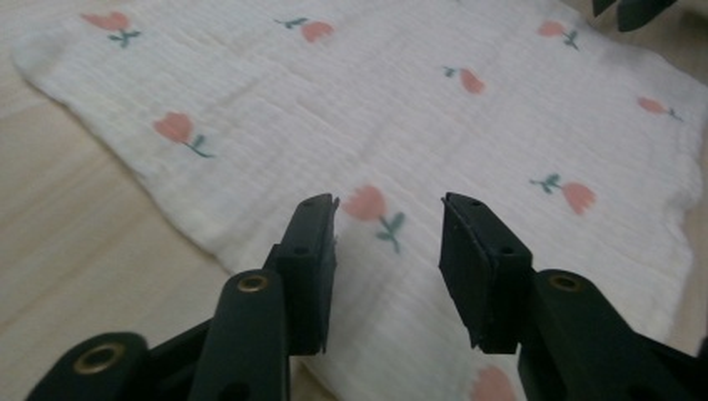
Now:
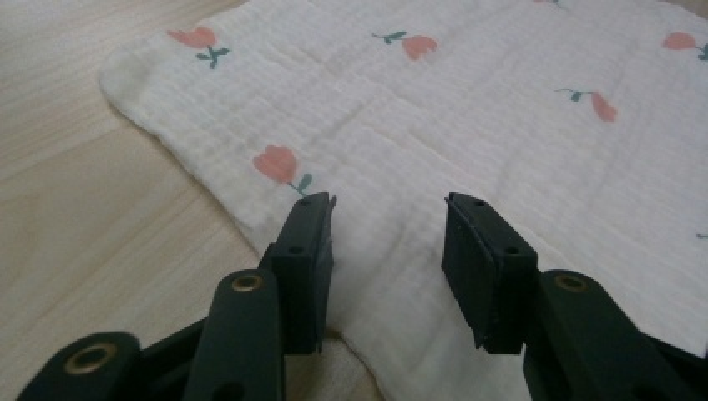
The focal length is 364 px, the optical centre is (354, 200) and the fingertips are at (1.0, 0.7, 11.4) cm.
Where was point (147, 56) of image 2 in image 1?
[60, 36]
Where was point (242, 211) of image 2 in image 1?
[139, 163]
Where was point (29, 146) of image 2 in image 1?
out of view
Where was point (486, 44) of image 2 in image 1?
[379, 29]
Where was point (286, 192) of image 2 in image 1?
[180, 149]
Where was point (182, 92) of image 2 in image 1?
[92, 68]
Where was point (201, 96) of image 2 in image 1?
[109, 71]
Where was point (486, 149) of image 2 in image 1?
[363, 115]
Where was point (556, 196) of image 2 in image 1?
[418, 152]
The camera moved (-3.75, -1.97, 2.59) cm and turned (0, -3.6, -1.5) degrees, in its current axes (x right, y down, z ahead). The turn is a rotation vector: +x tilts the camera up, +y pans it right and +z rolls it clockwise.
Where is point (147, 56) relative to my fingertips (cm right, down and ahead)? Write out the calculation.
In image 1: (60, 36)
Lens distortion: small
Corrected for the turn = (60, 36) rotated by (0, 3.6, 1.5) degrees = (100, 37)
Parallax in x = 100 - 147 = -47 px
Pixels from centre = 100 - 354 = -254 px
Depth = (focal length * move right - pixels from centre * move ahead) / parallax = (364 * (-3.75) - (-254) * 2.59) / (-47) = (-1365 - (-657.86)) / (-47) = -707.14 / (-47) = 15.0 cm
Right of the camera: about -8.7 cm
Down from the camera: about -6.0 cm
Offset = (right, down, depth) - fingertips = (-8.7, -6.0, 15.0) - (1.0, 0.7, 11.4) = (-9.7, -6.7, 3.6) cm
Between the fingers? no
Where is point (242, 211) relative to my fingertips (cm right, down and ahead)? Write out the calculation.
In image 1: (139, 163)
Lens distortion: small
Corrected for the turn = (139, 163) rotated by (0, 3.6, 1.5) degrees = (170, 159)
Parallax in x = 170 - 242 = -72 px
Pixels from centre = 170 - 354 = -184 px
Depth = (focal length * move right - pixels from centre * move ahead) / parallax = (364 * (-3.75) - (-184) * 2.59) / (-72) = (-1365 - (-476.56)) / (-72) = -888.44 / (-72) = 12.3 cm
Right of the camera = (x - centre x) * depth / focal length = (242 - 354) * 12.3 / 364 = -3.8 cm
Down from the camera = (y - centre y) * depth / focal length = (211 - 200) * 12.3 / 364 = 0.4 cm
Offset = (right, down, depth) - fingertips = (-3.8, 0.4, 12.3) - (1.0, 0.7, 11.4) = (-4.8, -0.3, 0.9) cm
Between the fingers? maybe
